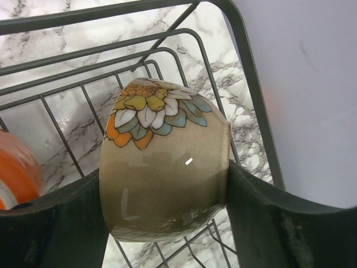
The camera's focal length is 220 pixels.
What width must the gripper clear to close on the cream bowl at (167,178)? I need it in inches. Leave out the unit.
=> 2.5
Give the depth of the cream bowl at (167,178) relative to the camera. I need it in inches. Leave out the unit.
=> 4.0
